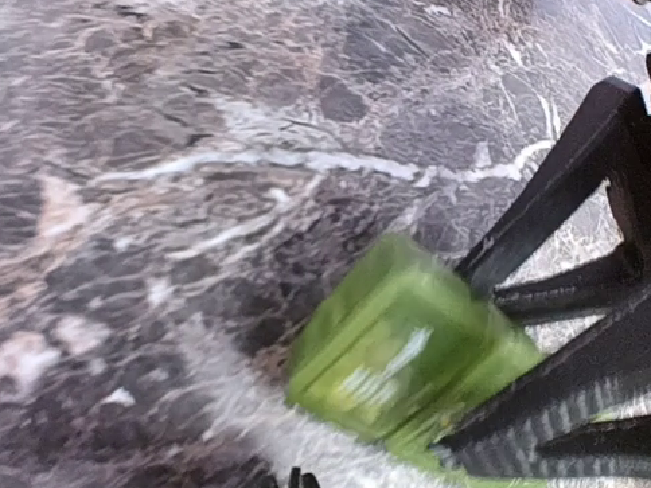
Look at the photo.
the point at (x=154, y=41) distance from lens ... 112 millimeters
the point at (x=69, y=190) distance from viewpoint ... 93 millimeters
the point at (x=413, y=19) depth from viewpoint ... 165 millimeters
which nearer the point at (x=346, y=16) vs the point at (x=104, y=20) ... the point at (x=104, y=20)
